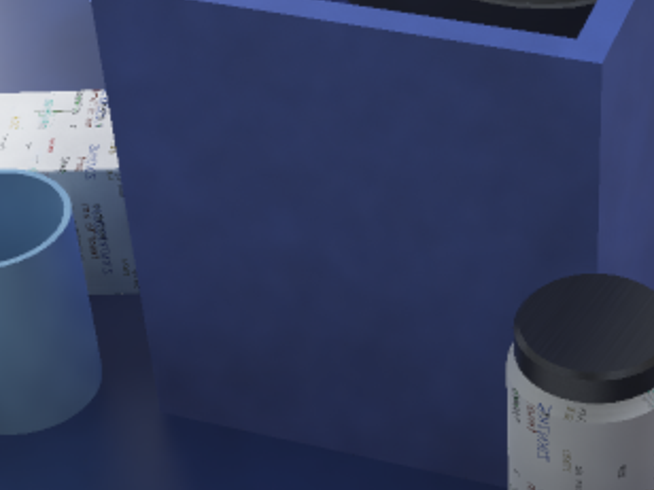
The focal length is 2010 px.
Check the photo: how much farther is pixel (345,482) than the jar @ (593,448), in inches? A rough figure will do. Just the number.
6

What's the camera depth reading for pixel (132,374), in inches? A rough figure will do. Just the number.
36

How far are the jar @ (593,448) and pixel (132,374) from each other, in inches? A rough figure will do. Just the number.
11

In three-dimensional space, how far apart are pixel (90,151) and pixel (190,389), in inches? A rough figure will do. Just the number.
5

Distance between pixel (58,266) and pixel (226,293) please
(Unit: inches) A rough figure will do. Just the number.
3

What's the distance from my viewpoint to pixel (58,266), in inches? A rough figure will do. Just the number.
34

